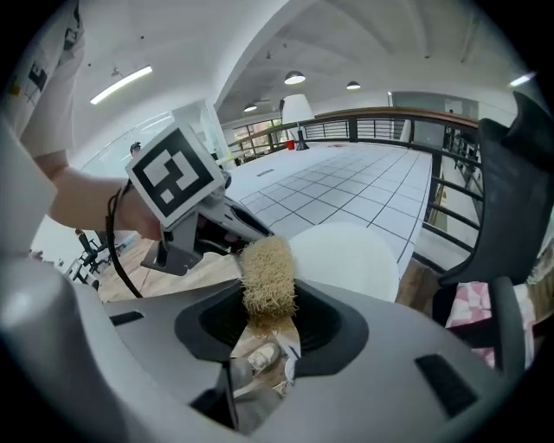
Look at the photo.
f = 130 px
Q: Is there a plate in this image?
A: Yes
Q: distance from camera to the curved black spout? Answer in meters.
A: I can't answer that: there isn't a curved black spout in the photo.
